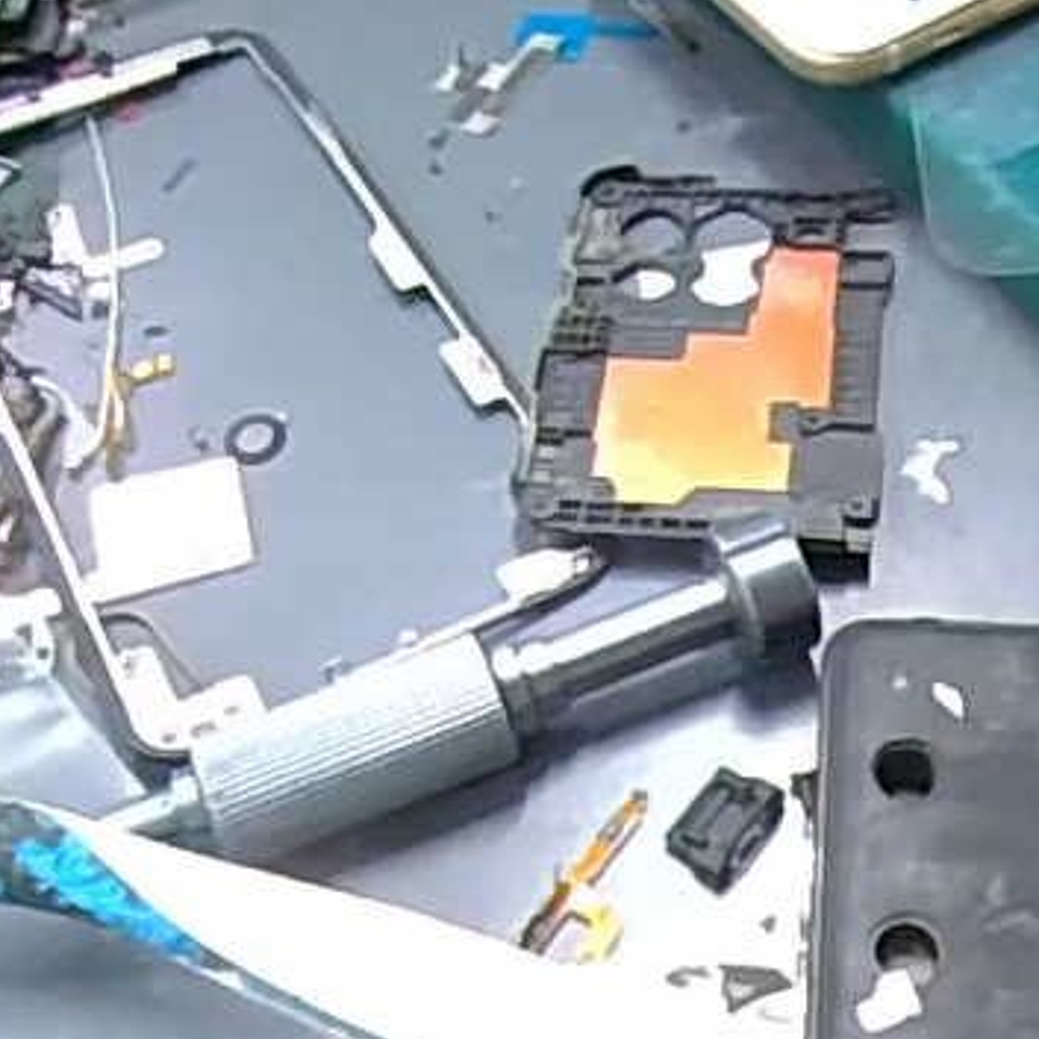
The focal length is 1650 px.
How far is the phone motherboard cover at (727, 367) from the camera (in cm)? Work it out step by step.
Edges: (699, 175), (699, 540)
Real size: about 5.2 cm
Apparent size = 540 - 175 = 365 px
Depth = focal length * real size / apparent size = 1650 * 5.2 / 365 = 23.5 cm
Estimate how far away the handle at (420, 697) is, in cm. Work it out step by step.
Edges: (128, 831), (809, 567)
Real size: about 8.4 cm
Apparent size = sqrt((809 - 128)^2 + (831 - 567)^2) = 730 px
Depth = focal length * real size / apparent size = 1650 * 8.4 / 730 = 19.0 cm
